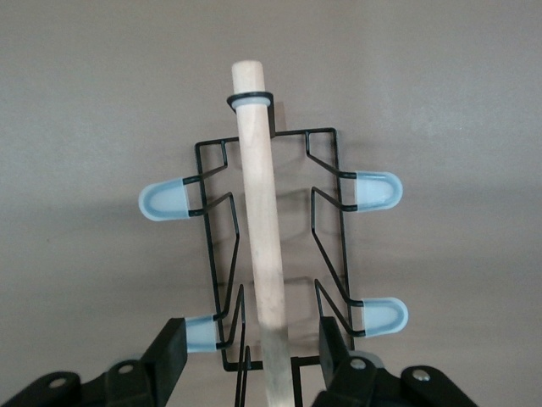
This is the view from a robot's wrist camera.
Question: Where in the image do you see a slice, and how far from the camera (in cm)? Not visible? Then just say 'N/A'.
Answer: N/A

Question: In this photo, does the rod @ column 258, row 220 lie less than 7 cm from the point the shot was taken from? Reply YES or NO. Not visible? Then just say 'N/A'.
Answer: NO

Question: What's the camera's distance to the point at column 124, row 314? Report lengths in cm. Reply in plain English.
Answer: Roughly 32.9 cm.

